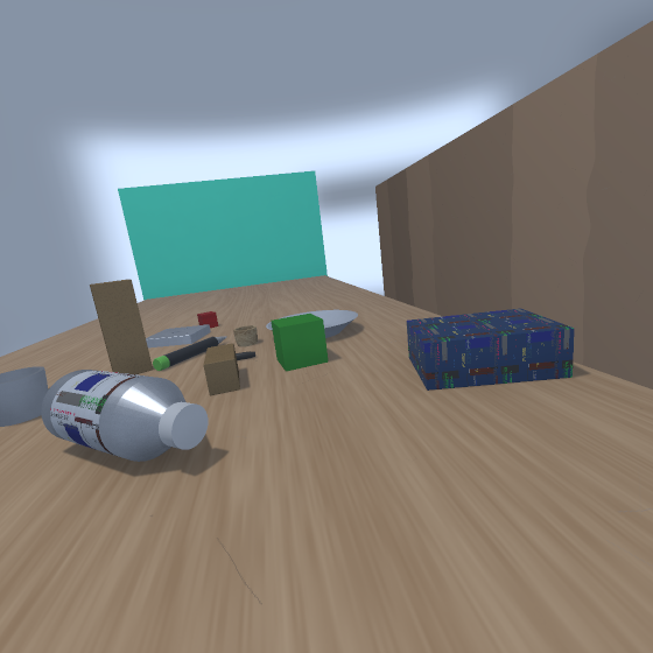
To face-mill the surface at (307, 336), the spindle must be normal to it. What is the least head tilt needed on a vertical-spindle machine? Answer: 90°
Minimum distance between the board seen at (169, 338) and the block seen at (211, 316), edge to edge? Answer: 3 cm
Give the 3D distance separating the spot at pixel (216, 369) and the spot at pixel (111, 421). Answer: 14 cm
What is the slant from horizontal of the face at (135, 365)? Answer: 90°
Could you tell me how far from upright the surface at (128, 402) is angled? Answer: 42°
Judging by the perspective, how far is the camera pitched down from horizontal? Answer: 13°
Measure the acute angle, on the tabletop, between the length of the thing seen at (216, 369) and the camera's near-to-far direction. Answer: 14°
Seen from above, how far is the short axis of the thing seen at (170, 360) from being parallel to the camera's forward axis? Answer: 64°
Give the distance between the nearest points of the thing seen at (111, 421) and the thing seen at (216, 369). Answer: 6 cm
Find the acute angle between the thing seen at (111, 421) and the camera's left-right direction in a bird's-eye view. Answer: 28°
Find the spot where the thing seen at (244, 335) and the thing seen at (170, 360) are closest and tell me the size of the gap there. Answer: 3 cm
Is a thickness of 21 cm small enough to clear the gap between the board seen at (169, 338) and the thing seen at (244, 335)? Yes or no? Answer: no
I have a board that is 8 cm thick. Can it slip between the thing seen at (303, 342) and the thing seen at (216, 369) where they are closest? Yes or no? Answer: no
